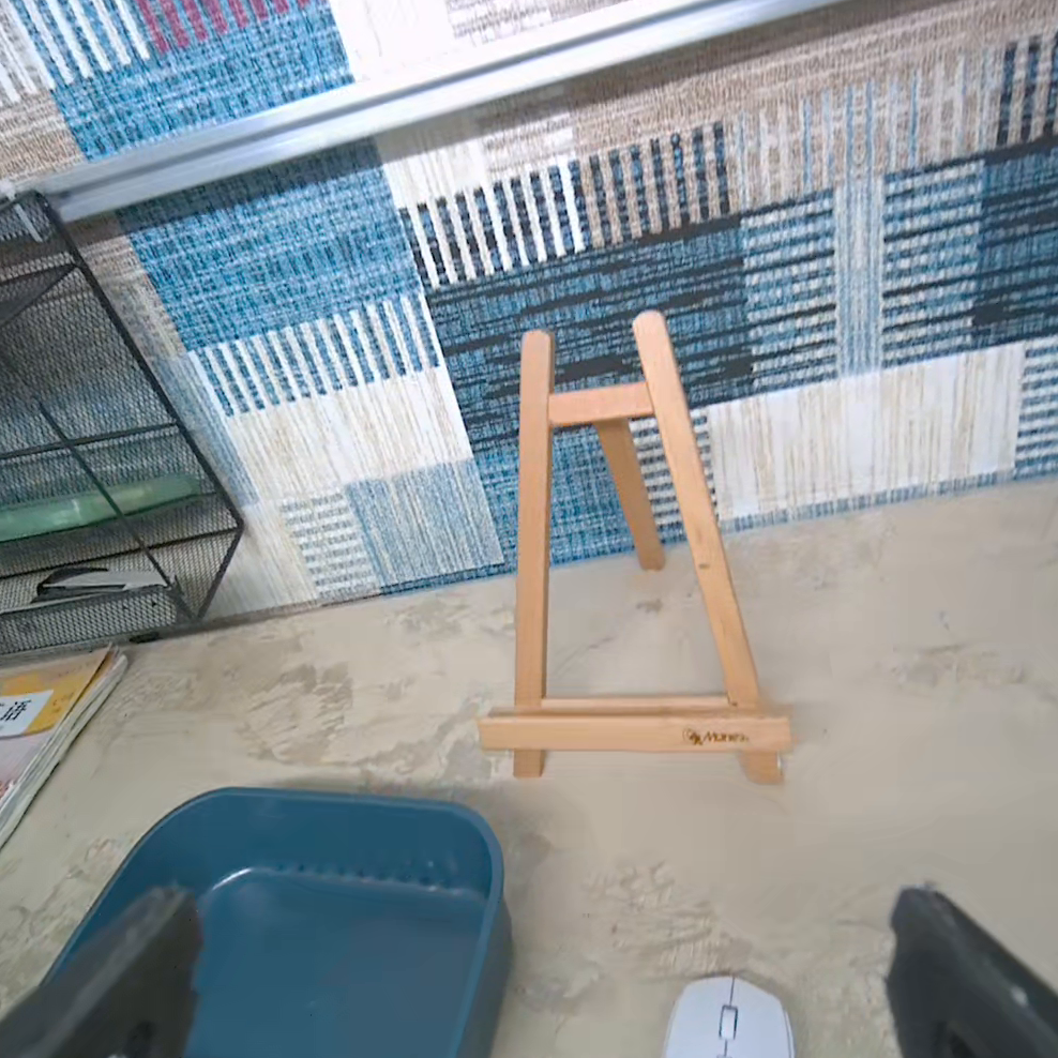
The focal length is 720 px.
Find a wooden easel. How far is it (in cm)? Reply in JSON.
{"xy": [537, 726], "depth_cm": 45.7}
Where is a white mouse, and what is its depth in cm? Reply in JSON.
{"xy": [729, 1056], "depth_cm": 32.6}
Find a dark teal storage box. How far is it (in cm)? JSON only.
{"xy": [351, 891], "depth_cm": 46.2}
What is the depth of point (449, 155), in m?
0.53
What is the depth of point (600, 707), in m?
0.47
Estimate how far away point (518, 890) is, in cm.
43.7
